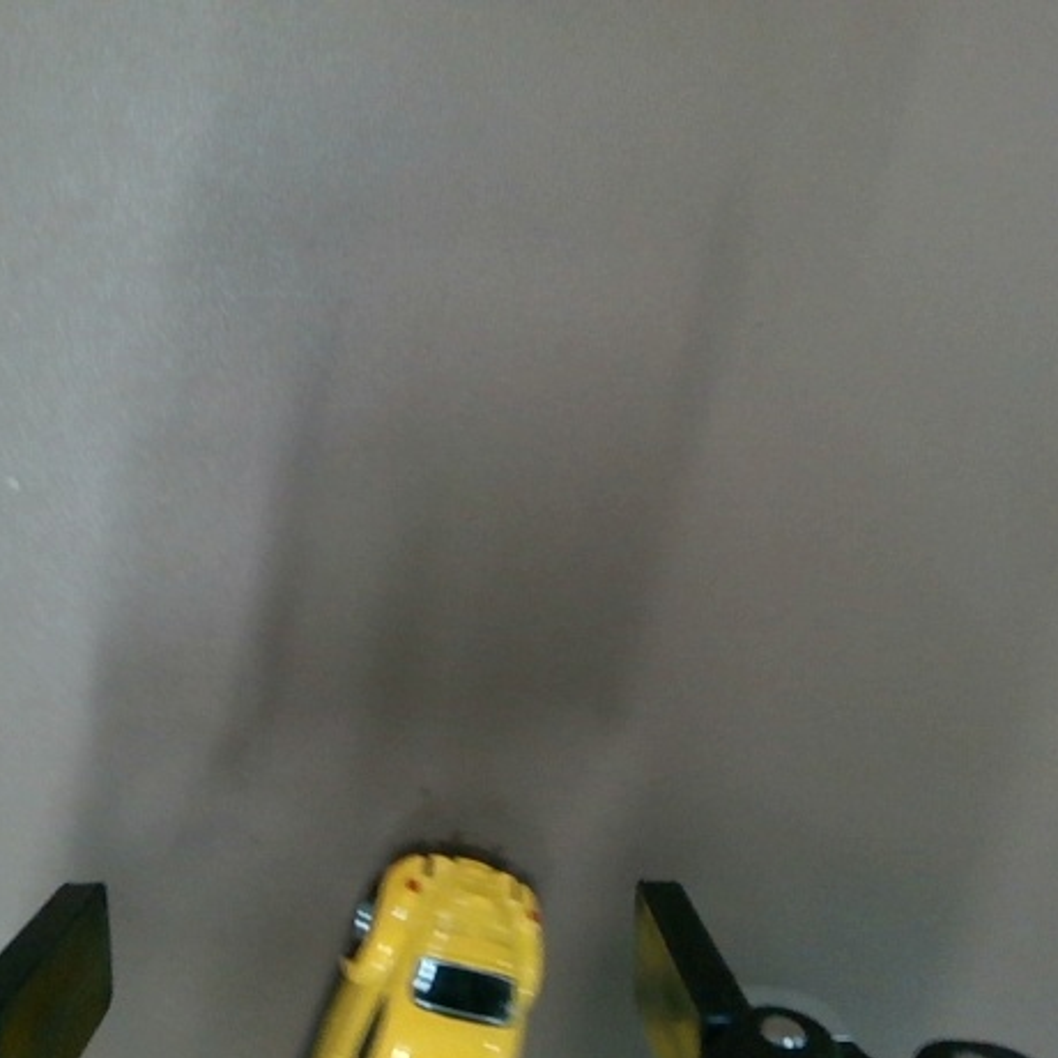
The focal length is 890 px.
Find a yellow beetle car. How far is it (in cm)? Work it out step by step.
Location: (419, 1024)
Edge pixels: (342, 969), (526, 1019)
Apparent size = √((526 - 342)² + (1019 - 969)²) = 191 px
Physical size ≈ 4.6 cm
Depth = focal length · physical size / apparent size = 890 · 4.6 / 191 = 21.4 cm
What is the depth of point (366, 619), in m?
0.217
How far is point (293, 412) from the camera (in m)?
0.206
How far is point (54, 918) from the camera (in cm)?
13.5
